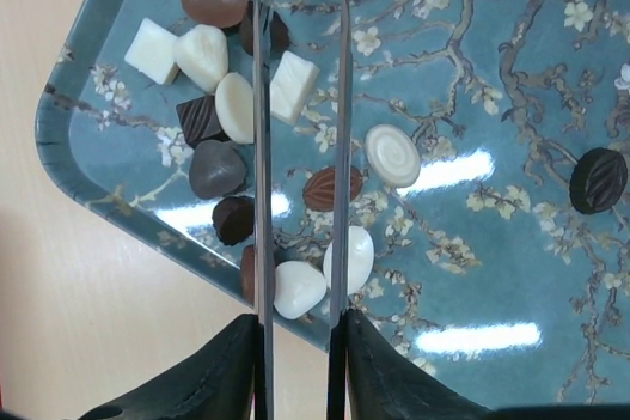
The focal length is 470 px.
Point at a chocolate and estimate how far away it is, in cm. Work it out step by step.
Location: (600, 174)
Edge pixels: (598, 148), (598, 212)
Apparent span = 212 - 148 = 64 px
Real span ≈ 3.4 cm
Depth = focal length × real span / apparent span = 470 × 3.4 / 64 = 25.0 cm
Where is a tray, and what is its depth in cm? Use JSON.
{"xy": [524, 299], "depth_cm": 27.7}
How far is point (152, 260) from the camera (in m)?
0.302
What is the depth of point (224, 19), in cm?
25.5
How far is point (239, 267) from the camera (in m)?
0.293
